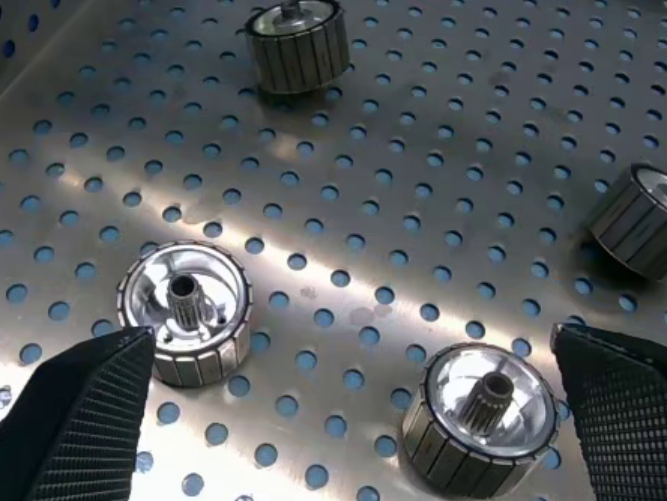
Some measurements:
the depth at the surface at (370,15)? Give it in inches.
11.2 inches
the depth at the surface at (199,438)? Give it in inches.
6.7 inches
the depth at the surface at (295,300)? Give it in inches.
7.8 inches
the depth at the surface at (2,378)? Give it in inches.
6.8 inches
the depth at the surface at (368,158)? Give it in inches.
9.3 inches
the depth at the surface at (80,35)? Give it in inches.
10.0 inches
